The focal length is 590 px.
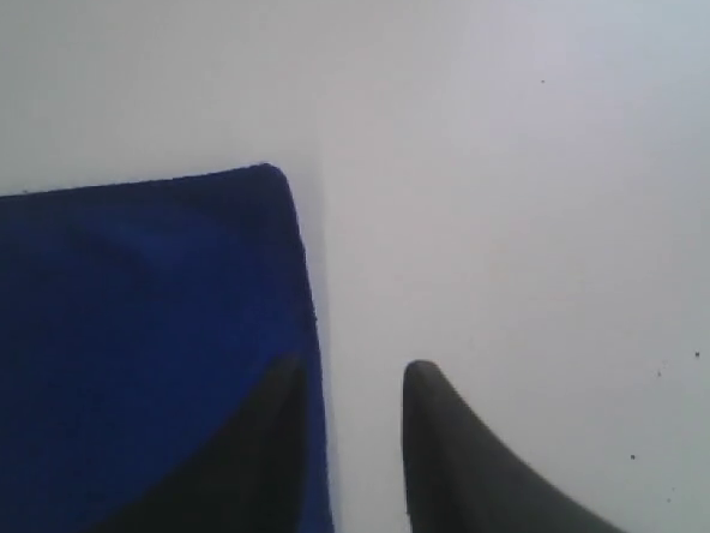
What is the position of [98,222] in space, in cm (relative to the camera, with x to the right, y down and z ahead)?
(-10.0, -1.7, 23.3)

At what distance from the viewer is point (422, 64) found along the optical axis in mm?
256

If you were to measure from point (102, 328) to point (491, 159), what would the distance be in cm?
16.8

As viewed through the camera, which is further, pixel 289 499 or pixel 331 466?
pixel 331 466

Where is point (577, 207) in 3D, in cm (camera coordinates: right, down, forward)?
(9.1, -2.4, 24.4)

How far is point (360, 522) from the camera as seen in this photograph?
215mm

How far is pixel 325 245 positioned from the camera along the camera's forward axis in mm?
236

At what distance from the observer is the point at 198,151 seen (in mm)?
242

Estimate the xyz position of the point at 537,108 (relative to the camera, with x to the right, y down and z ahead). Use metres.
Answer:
(0.078, -0.068, 0.253)

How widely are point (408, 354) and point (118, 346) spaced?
109 mm

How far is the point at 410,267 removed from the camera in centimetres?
23.6

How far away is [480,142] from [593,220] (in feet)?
0.183

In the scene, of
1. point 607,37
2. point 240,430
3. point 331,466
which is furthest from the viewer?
point 607,37

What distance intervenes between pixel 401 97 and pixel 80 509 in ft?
0.655

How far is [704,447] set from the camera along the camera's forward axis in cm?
22.4

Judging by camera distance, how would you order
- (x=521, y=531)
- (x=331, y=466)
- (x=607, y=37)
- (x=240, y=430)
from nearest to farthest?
(x=521, y=531)
(x=240, y=430)
(x=331, y=466)
(x=607, y=37)

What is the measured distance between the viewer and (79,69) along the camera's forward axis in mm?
248

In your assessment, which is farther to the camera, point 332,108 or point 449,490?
point 332,108

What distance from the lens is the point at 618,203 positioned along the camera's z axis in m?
0.245

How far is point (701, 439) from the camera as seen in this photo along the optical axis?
8.86 inches

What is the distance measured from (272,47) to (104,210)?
9.9 cm

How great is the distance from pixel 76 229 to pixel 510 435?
184mm

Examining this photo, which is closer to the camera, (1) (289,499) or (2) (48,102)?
(1) (289,499)
